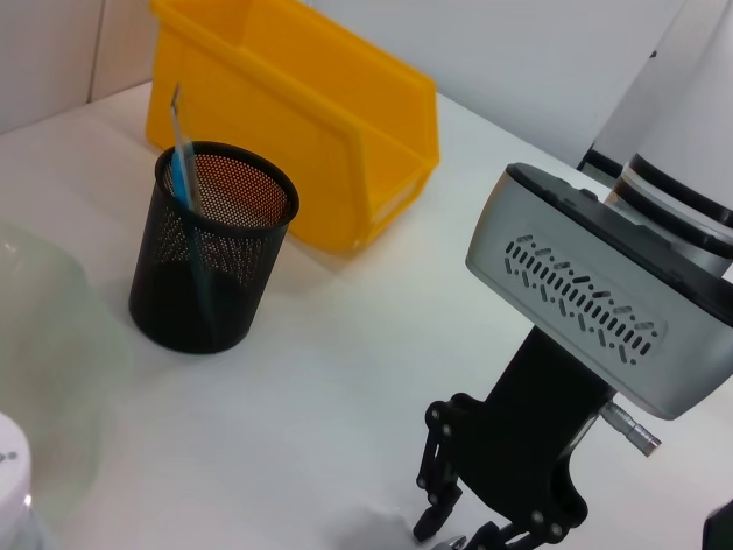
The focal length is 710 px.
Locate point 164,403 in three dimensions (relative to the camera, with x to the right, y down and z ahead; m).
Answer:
(-0.114, 0.073, 0.402)

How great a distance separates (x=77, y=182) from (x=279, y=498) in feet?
0.926

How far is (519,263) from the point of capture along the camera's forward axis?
21.2 cm

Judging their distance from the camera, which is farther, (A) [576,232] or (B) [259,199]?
(B) [259,199]

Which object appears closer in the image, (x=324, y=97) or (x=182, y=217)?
(x=182, y=217)

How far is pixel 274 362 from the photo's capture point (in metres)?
0.454

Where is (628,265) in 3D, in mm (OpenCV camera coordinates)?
(68, -3, 186)

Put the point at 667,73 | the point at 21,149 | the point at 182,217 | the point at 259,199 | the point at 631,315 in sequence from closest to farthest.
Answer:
the point at 631,315
the point at 182,217
the point at 259,199
the point at 21,149
the point at 667,73

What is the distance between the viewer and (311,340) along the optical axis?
18.98 inches

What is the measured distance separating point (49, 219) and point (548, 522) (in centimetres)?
36.9

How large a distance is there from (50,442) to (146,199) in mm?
224

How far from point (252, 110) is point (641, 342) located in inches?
15.24

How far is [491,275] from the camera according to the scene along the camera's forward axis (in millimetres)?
222

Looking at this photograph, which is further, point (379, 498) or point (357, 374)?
point (357, 374)

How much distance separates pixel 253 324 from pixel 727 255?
30.7 cm

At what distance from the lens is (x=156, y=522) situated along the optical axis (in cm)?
34.9

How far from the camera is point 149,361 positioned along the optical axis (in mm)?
420

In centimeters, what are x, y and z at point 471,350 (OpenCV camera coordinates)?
(7.9, 5.7, 53.6)

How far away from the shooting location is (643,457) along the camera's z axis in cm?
51.6

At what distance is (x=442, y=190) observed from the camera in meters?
0.707

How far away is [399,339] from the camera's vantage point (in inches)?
20.30

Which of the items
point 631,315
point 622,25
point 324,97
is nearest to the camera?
point 631,315

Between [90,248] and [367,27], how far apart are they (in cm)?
56.0
